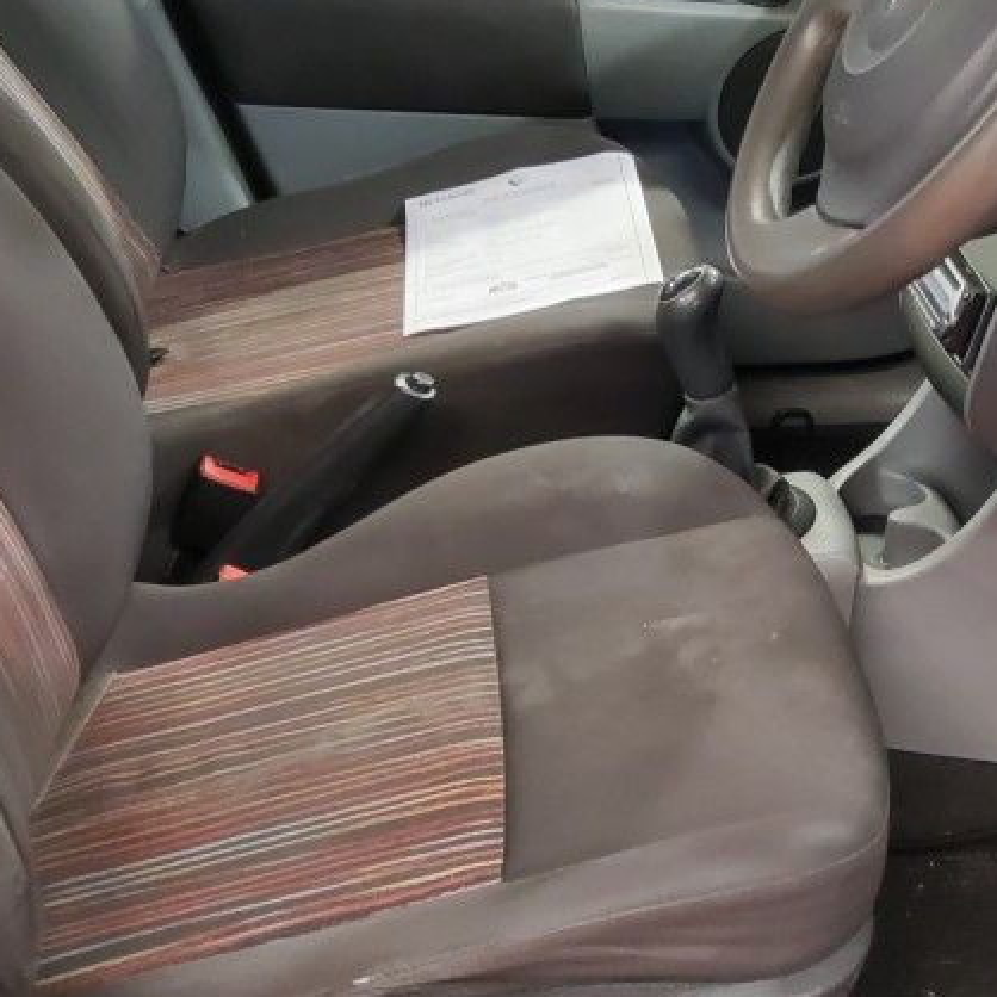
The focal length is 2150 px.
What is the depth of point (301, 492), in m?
1.522
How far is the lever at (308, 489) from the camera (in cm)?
150.5
